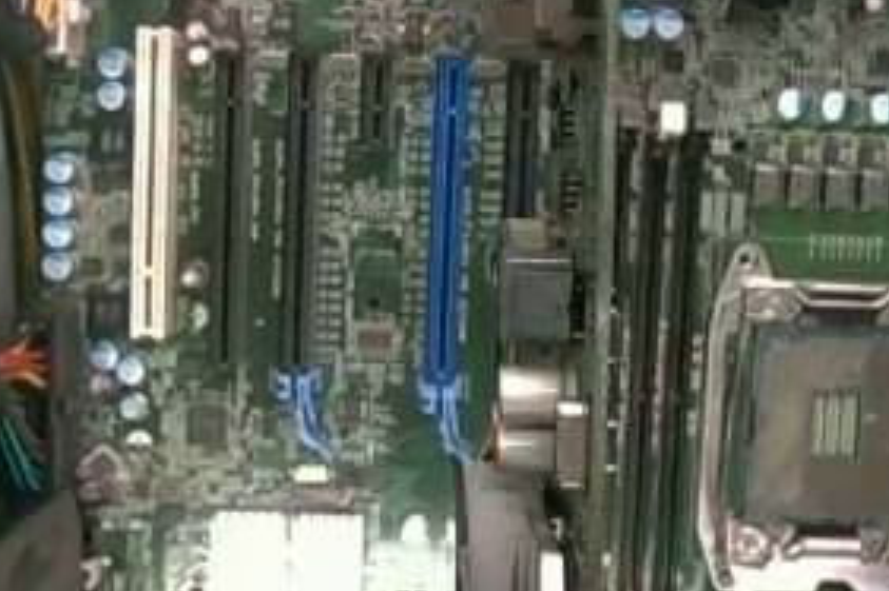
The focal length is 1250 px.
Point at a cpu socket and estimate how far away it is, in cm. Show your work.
Pixel: (830, 481)
Edge pixels: (831, 582), (838, 281)
Span in the image = √((838 − 831)² + (582 − 281)²) = 301 px
True span ≈ 8.7 cm
Distance from the camera = focal length × true span ÷ span in the image = 1250 × 8.7 ÷ 301 = 36.1 cm
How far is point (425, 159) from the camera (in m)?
0.355
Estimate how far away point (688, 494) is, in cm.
36.4
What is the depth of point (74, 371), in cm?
34.7
